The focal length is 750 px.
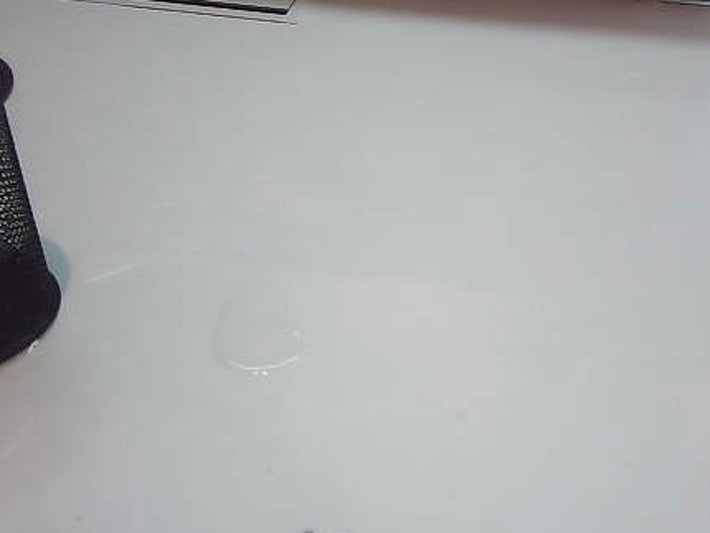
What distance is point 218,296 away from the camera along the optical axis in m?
0.330

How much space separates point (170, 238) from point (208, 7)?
33.4 centimetres

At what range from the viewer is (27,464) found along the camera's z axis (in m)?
0.257

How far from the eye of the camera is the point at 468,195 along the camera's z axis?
0.406 metres

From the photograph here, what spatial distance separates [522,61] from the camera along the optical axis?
1.858 feet

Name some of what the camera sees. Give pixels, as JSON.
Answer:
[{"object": "small wet ring", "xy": [260, 335]}]

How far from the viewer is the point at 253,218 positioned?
1.247 ft

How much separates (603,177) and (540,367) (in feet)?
0.561

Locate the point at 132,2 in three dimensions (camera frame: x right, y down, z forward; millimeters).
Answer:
(-180, -215, 630)

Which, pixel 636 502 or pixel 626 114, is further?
pixel 626 114

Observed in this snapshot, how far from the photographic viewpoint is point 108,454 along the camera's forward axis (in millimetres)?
261

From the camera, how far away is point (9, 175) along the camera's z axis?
0.280 m

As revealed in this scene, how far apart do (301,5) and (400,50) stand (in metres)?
0.120

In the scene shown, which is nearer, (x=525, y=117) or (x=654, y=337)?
(x=654, y=337)

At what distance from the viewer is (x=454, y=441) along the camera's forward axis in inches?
10.55

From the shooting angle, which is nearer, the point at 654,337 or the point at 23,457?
the point at 23,457

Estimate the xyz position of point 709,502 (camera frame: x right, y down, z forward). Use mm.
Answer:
(121, 80, 249)

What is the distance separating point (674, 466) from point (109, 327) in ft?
0.734
